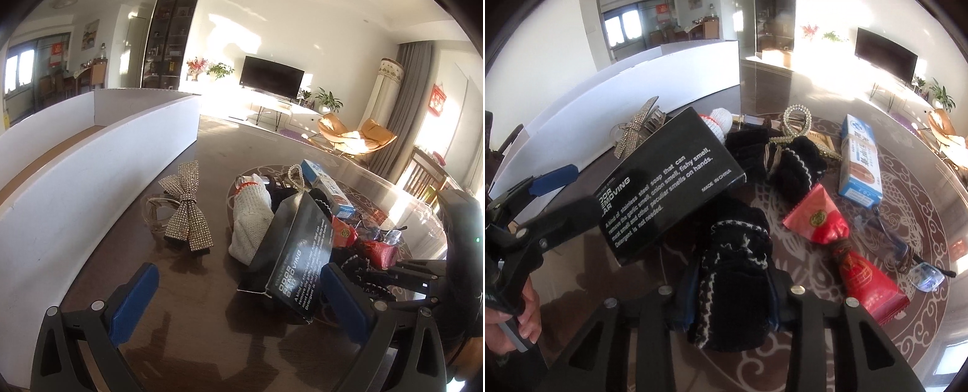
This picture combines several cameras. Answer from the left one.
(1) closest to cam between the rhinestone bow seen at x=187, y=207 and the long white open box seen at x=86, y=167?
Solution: The long white open box.
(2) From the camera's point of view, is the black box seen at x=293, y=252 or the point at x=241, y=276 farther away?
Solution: The point at x=241, y=276.
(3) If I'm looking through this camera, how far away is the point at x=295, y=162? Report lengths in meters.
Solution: 0.46 m.
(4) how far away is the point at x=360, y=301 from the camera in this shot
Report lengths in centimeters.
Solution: 6 cm.
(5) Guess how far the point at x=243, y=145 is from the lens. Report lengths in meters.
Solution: 0.46 m.
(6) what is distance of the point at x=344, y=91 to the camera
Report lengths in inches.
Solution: 92 in.
